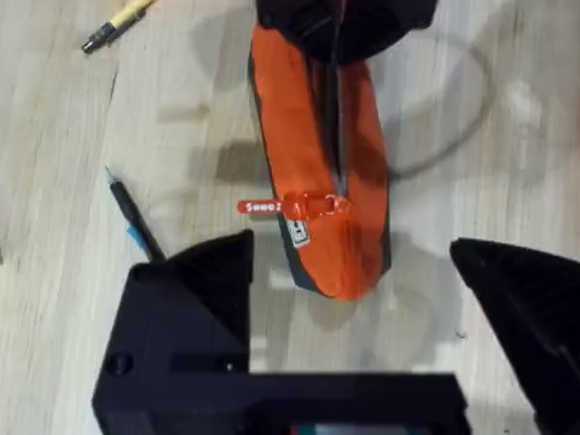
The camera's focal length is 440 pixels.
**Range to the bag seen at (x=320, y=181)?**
Close to 10.8 in.

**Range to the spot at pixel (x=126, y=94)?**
Close to 15.1 in.

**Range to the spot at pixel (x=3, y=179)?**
Close to 14.7 in.

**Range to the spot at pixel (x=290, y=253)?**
Close to 13.4 in.

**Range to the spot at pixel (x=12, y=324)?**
Close to 13.9 in.

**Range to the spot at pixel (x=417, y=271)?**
Close to 14.0 in.

